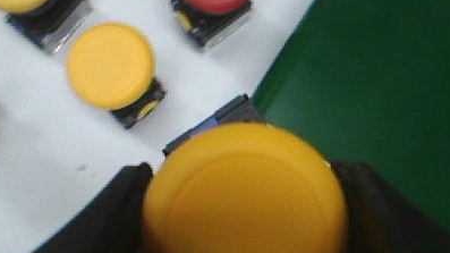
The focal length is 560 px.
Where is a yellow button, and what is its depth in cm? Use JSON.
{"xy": [245, 211], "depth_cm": 10.0}
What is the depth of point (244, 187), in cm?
10.1
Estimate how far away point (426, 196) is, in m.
0.251
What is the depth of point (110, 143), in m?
0.312
